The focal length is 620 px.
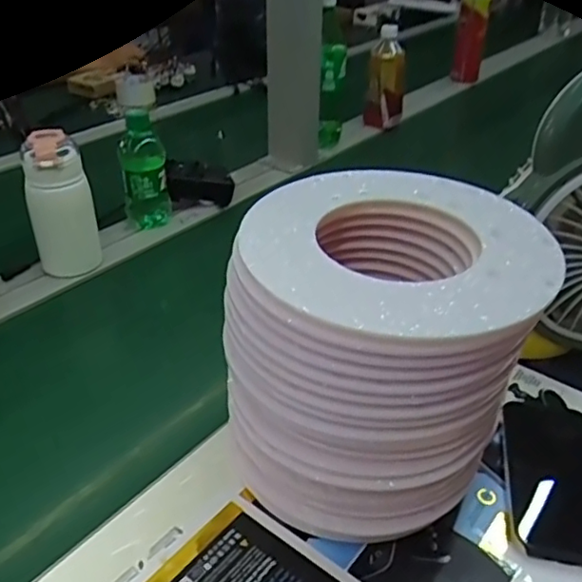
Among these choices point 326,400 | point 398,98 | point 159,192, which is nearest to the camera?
point 326,400

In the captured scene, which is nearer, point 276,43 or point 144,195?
point 144,195

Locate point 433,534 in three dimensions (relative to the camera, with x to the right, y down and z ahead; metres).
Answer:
(0.108, 0.185, 0.468)

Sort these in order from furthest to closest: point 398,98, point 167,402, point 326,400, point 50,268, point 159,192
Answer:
point 398,98
point 167,402
point 159,192
point 50,268
point 326,400

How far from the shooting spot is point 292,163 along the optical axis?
1129 millimetres

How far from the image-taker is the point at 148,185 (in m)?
0.845

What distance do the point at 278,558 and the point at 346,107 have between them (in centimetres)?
108.0

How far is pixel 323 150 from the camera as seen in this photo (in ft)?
3.930

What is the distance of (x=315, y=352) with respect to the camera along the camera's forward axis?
0.337 metres

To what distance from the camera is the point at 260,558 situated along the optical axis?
445mm

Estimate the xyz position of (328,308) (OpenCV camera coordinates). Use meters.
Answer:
(0.023, 0.011, 0.374)

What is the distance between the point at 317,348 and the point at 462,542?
23.2 cm

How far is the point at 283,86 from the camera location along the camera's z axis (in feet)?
3.517

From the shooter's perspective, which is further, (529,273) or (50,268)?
(50,268)

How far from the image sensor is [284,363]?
1.164 feet

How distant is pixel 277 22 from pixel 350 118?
36.6 centimetres

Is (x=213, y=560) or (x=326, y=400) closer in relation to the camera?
(x=326, y=400)

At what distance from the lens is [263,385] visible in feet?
1.230

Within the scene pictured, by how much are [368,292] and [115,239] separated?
0.584 metres

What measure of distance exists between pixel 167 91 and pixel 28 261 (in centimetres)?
85.5

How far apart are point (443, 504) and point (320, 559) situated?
0.326ft

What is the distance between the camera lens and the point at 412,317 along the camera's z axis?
14.25 inches

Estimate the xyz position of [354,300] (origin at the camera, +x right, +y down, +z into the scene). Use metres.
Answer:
(0.037, 0.005, 0.364)
